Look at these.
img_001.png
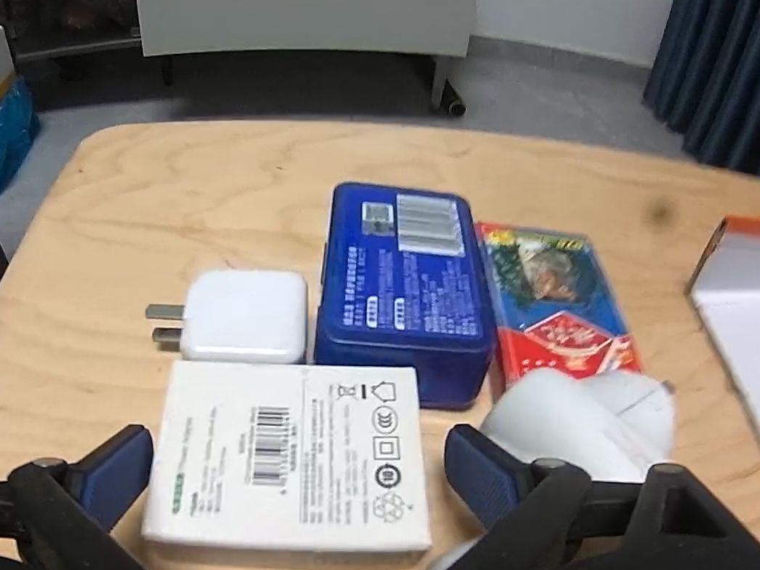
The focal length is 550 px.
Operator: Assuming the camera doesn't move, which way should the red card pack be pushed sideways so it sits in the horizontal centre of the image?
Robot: left
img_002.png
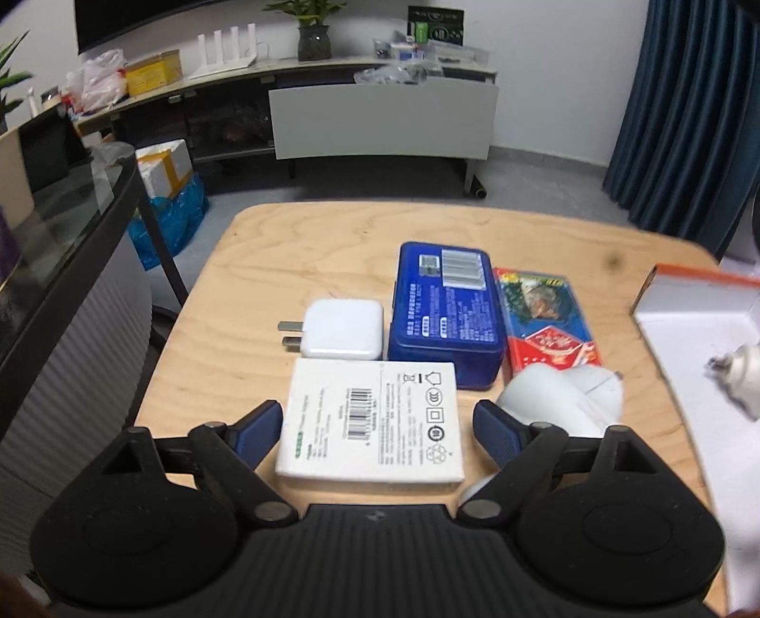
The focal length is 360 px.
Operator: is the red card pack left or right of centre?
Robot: right
